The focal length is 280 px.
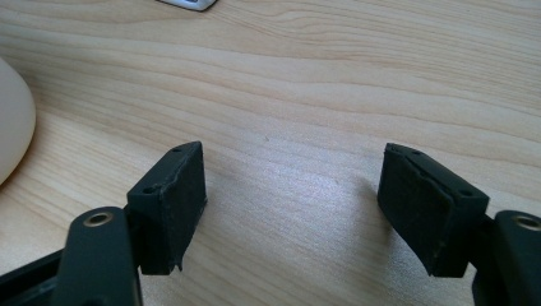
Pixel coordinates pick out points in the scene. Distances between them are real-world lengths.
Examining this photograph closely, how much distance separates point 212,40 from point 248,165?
0.253ft

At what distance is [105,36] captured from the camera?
0.488 feet

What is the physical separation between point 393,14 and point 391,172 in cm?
11.9

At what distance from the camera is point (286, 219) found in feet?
0.334

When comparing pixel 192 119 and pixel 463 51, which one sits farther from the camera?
pixel 463 51

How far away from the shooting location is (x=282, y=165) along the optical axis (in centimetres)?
11.3

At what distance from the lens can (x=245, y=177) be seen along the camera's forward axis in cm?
11.0

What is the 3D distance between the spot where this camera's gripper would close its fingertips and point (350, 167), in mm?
24

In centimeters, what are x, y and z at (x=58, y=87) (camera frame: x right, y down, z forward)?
(-10.1, -3.1, 13.2)

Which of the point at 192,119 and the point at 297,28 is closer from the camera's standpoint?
the point at 192,119

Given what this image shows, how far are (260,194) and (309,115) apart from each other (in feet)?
0.141

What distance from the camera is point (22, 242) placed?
9.7cm

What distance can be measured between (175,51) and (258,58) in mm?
43

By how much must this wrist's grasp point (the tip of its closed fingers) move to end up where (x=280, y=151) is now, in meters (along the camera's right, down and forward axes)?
(-0.005, -0.007, 0.003)

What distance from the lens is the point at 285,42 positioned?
14.7 cm

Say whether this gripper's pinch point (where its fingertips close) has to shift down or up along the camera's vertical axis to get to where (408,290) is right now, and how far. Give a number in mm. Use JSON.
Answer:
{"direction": "down", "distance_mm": 39}

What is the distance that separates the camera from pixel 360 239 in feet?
0.325

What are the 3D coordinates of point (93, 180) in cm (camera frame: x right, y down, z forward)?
(-7.0, 1.1, 10.9)

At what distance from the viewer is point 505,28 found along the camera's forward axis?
0.505 ft

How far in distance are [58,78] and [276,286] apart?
0.457 feet

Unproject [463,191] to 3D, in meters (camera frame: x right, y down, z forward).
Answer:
(0.043, 0.009, 0.062)

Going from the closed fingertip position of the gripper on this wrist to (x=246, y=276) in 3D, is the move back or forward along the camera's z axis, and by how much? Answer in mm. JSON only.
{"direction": "back", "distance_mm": 20}

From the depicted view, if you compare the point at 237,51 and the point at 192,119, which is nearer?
the point at 192,119

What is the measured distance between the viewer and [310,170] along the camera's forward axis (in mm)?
112

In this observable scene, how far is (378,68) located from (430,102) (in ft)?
0.098
